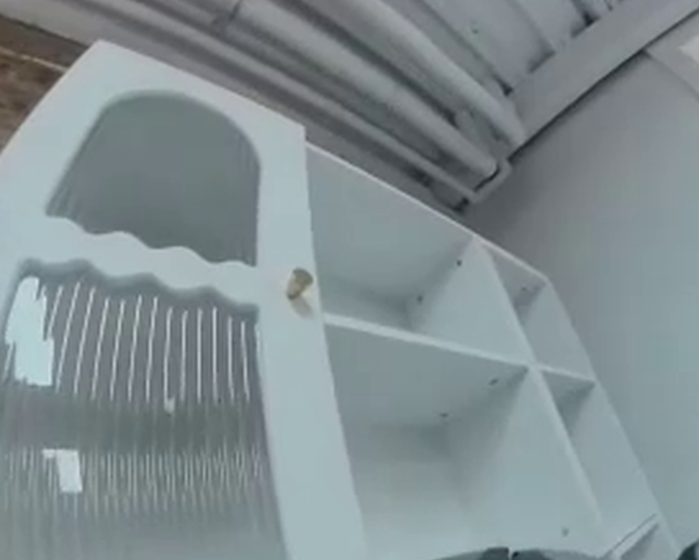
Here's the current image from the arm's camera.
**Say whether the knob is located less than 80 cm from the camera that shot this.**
Yes.

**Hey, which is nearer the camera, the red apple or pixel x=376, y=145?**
Not found.

